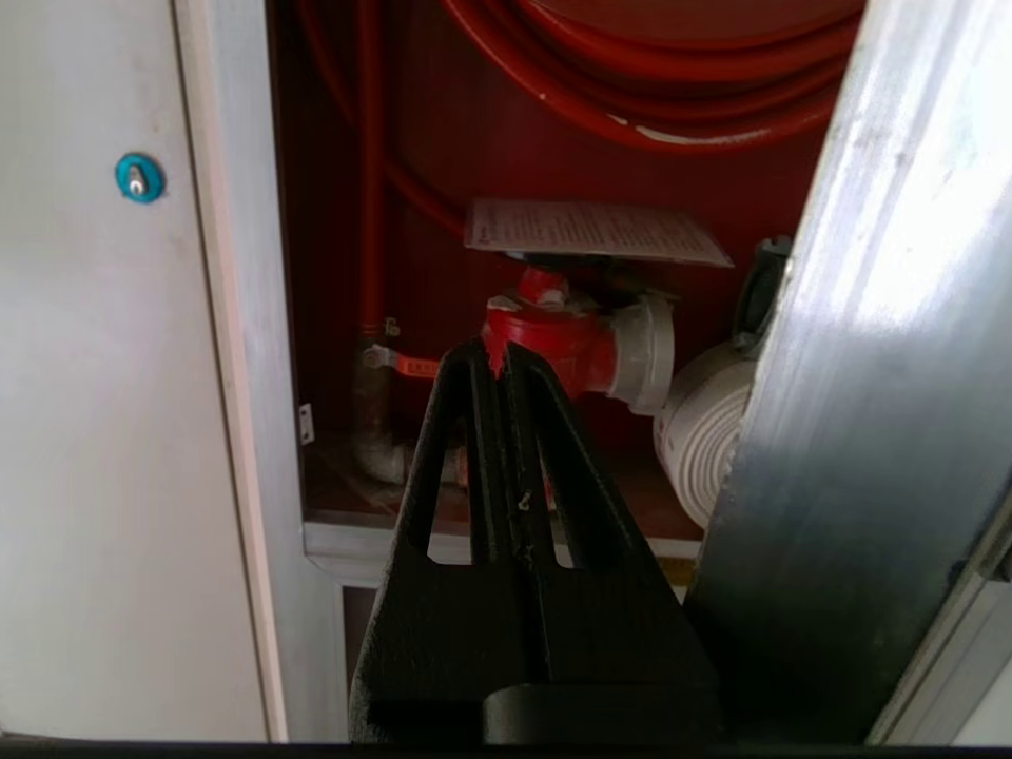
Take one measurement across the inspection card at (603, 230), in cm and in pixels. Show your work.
Actual size ≈ 18.6 cm
Edge pixels: (467, 221), (712, 238)
Size in pixels = √((712 - 467)² + (238 - 221)²) = 246 px
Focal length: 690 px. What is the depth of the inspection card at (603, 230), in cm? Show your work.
Distance from the camera = focal length · actual size / size in pixels = 690 · 18.6 / 246 = 52.2 cm
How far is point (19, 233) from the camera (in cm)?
71.2
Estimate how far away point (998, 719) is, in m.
0.593
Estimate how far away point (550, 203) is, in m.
0.596
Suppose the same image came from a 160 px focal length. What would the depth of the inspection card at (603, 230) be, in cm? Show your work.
Distance from the camera = focal length · actual size / size in pixels = 160 · 18.6 / 246 = 12.1 cm
